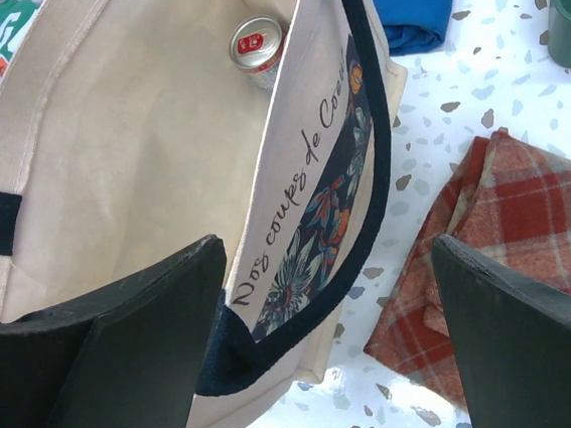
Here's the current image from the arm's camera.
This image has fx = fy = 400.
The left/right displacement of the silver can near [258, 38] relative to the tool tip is 6.1 cm left.
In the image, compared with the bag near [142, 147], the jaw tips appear lower.
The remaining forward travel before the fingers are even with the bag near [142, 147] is 15.8 cm.
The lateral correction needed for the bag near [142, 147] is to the left.
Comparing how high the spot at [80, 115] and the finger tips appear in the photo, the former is higher.
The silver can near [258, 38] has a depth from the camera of 33.9 cm.
